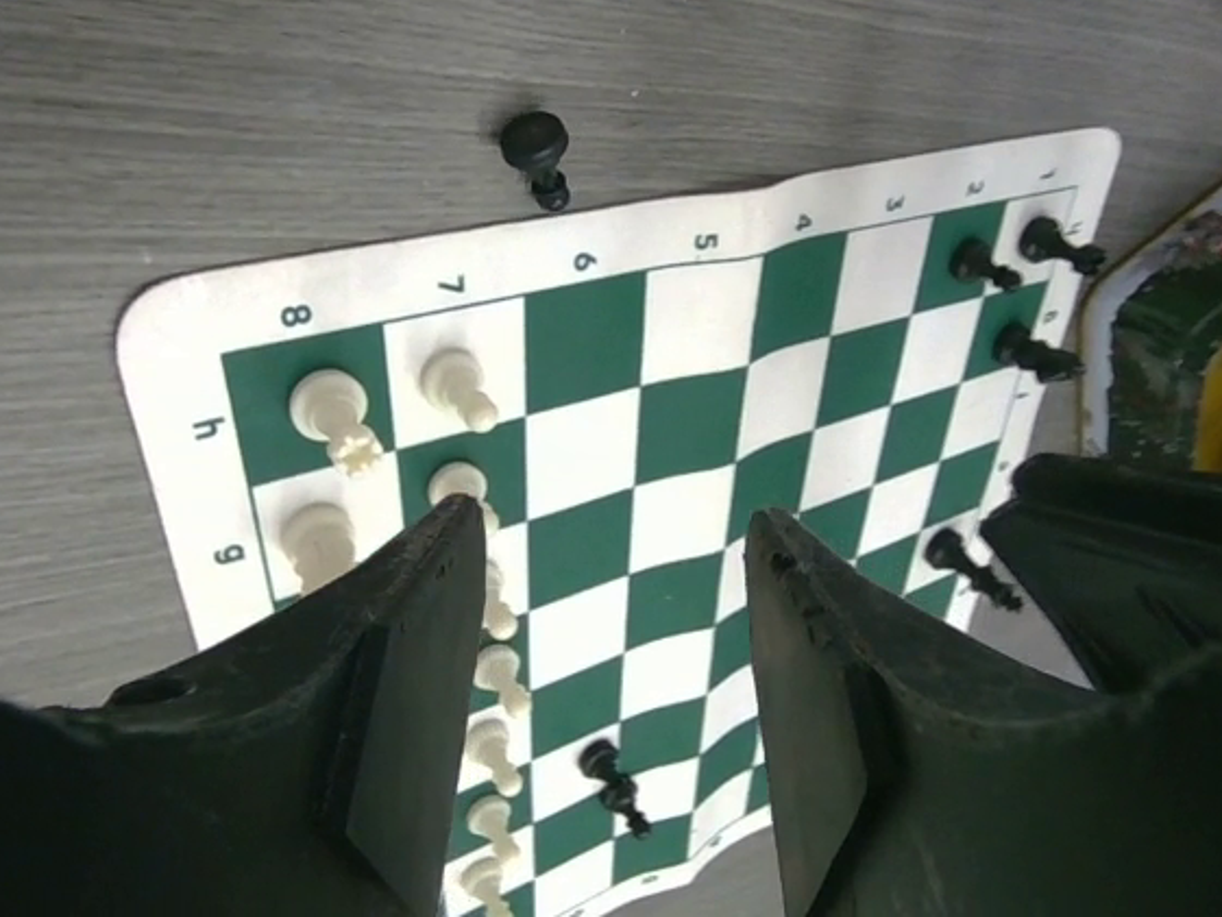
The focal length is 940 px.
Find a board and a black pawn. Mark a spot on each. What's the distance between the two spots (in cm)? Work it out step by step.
Board: at (726, 340), depth ≈ 28.4 cm
Black pawn: at (534, 138), depth ≈ 21.7 cm
Offset across the image ≈ 6.6 cm
Depth offset = 28.4 − 21.7 = 6.7 cm
Total distance = √(offset across the image² + depth offset²) = √(6.6² + 6.7²) = 9.4 cm
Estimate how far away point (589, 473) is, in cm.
28.4
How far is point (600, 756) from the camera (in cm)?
35.4
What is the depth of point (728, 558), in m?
0.339
